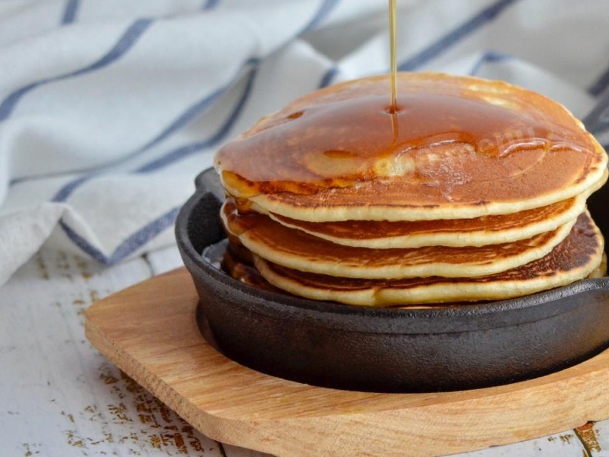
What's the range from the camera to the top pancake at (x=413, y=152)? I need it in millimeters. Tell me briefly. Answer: I'd estimate 505 mm.
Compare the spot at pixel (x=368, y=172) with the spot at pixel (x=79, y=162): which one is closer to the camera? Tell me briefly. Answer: It's the spot at pixel (x=368, y=172).
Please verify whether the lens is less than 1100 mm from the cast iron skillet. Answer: yes
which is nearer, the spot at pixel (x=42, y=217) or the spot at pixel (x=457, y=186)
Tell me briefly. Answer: Going with the spot at pixel (x=457, y=186).
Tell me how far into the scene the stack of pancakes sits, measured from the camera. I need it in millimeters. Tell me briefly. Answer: I'd estimate 491 mm.
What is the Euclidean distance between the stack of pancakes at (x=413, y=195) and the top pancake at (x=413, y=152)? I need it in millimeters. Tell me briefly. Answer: Looks like 19 mm.
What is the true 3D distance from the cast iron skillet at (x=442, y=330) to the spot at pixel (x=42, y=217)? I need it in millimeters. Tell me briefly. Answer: Somewhere around 204 mm.
